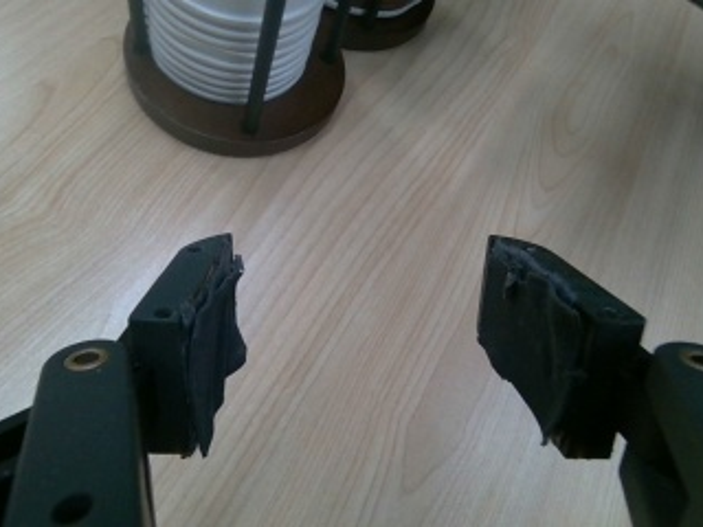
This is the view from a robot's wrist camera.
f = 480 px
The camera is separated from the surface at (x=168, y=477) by 6.2 in.
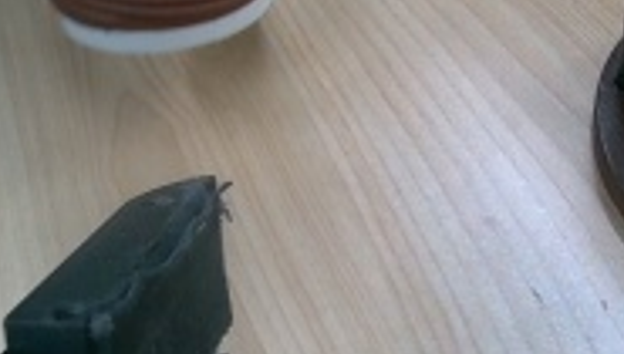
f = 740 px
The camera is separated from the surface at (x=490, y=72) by 9.0 in.
